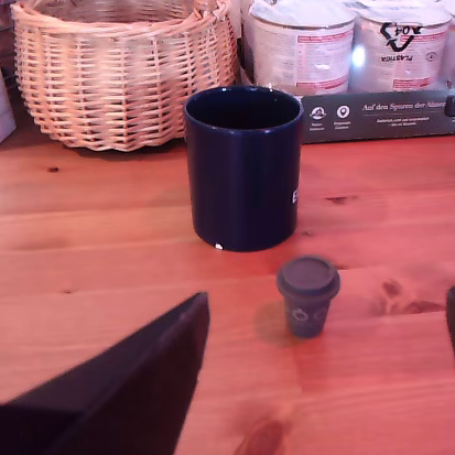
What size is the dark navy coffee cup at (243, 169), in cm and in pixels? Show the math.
Physical size ≈ 12.4 cm
Edges: (243, 86), (243, 250)
Apparent size = 250 - 86 = 164 px
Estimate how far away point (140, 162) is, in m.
0.46
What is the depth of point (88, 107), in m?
0.43
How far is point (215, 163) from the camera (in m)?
0.33
